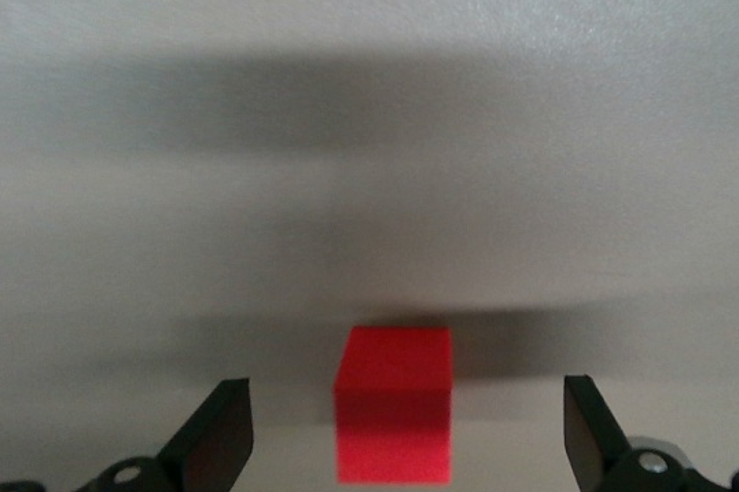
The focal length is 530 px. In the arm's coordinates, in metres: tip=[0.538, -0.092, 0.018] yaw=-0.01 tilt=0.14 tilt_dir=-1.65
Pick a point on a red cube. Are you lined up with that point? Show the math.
Red cube: pixel (392, 390)
Where the gripper would land: (407, 386)
Error right in the picture ≈ -0.004 m
Error up in the picture ≈ 0.006 m
Picture right, in the arm's axes = (cos(yaw), sin(yaw)) = (cos(-0.01), sin(-0.01)) = (1.000, -0.010)
Picture up, in the arm's axes = (-sin(yaw), cos(yaw)) = (0.010, 1.000)
Move = error right × picture right + error up × picture up = -0.004 × (1.000, -0.010) + 0.006 × (0.010, 1.000) = (-0.004, 0.006) m
Goal = tip + move = (0.538, -0.092) + (-0.004, 0.006) = (0.534, -0.086) m
Distance to move = √((-0.004)² + 0.006²) = 0.007 m
Lined up (within 0.02 m)? 0.007 < 0.02, so yes
